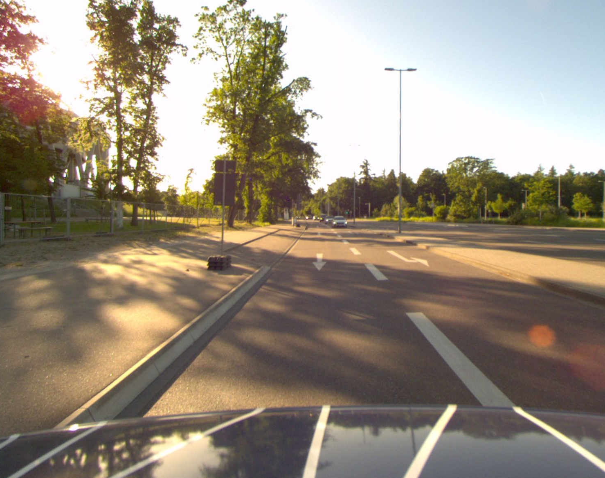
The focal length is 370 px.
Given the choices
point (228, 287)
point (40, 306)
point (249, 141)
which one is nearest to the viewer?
point (40, 306)

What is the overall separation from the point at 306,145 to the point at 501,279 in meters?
38.3

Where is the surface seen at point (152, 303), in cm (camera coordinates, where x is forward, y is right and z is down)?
(688, -263, 112)

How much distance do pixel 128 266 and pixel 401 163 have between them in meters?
20.8

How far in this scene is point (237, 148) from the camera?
37.2 metres

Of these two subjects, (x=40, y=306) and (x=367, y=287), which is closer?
(x=40, y=306)

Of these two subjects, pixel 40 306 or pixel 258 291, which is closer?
pixel 40 306

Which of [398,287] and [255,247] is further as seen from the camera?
[255,247]

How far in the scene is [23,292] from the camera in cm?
774

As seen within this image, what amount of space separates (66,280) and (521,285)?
33.8 feet

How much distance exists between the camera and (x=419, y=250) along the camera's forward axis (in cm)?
1586

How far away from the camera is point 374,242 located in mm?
21536

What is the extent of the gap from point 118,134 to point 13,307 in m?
26.3

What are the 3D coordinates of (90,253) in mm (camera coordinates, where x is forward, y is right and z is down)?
(14057, -7595, 497)

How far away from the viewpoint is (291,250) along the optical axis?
1879cm

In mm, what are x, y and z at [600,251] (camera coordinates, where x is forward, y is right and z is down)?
(13732, 11592, 490)

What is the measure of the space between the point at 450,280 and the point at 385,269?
8.17 ft

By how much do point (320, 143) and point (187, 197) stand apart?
21.3 m

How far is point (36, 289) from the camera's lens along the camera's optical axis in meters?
8.01

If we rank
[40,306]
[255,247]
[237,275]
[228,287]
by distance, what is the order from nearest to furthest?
1. [40,306]
2. [228,287]
3. [237,275]
4. [255,247]

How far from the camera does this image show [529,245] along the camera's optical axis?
54.6 feet

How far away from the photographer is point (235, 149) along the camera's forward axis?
38202mm

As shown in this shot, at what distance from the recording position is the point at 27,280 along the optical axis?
9.09m
